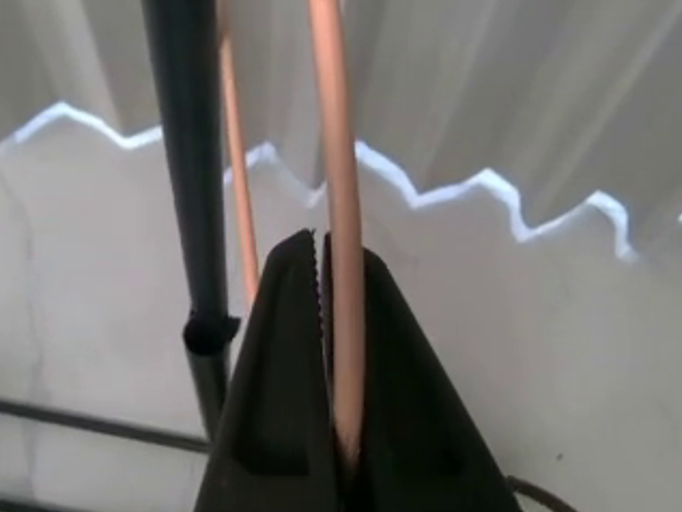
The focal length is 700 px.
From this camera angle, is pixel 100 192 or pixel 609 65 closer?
pixel 609 65

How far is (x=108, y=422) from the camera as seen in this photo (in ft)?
3.394

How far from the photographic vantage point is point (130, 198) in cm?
122.0

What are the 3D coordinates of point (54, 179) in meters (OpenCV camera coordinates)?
(-0.522, -0.140, 1.216)

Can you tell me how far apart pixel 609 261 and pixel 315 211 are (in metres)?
0.530

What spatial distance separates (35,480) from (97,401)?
0.149 m

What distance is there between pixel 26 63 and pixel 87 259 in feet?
1.144

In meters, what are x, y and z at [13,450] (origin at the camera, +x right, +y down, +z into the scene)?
(-0.502, 0.299, 1.004)

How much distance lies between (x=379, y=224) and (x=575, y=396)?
433 millimetres

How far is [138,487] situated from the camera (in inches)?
39.75

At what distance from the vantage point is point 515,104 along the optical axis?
42.39 inches

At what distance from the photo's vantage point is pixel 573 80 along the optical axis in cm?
99.9

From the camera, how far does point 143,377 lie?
1088 millimetres

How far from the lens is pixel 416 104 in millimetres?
1121

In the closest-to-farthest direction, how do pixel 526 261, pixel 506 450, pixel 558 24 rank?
pixel 558 24, pixel 506 450, pixel 526 261

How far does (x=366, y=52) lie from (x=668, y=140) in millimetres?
474

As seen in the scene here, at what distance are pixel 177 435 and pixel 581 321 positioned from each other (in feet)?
2.319

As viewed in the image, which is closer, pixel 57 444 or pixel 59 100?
pixel 57 444

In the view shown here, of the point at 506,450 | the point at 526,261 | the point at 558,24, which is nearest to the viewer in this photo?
the point at 558,24

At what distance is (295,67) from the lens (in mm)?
1046

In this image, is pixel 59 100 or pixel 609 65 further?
pixel 59 100

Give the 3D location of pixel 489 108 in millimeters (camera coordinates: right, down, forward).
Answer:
(219, -222, 1089)

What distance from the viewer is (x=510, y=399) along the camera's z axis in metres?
1.161
